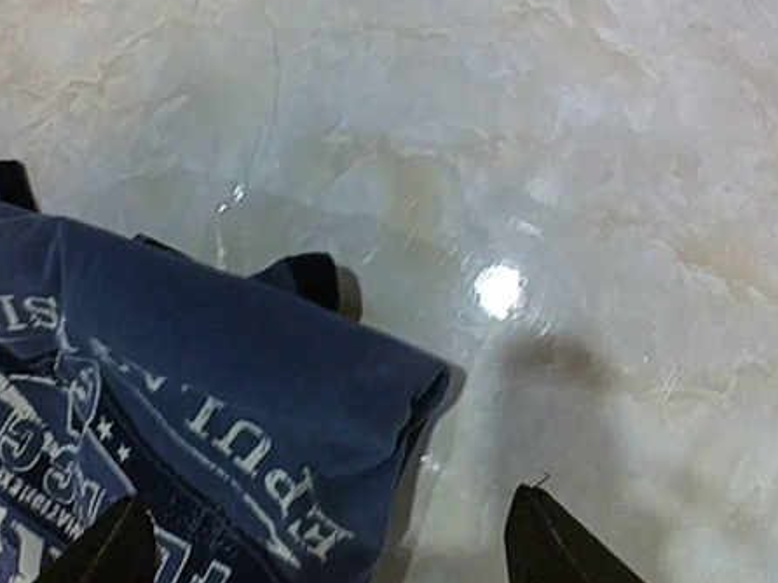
if the hand moves 0.05 meters straight ahead, does it still fall short of the navy cloth seen at (60, 367)
Yes.
How far must the arm move sideways so the gripper is aligned with the navy cloth seen at (60, 367)?
0.105 meters left.
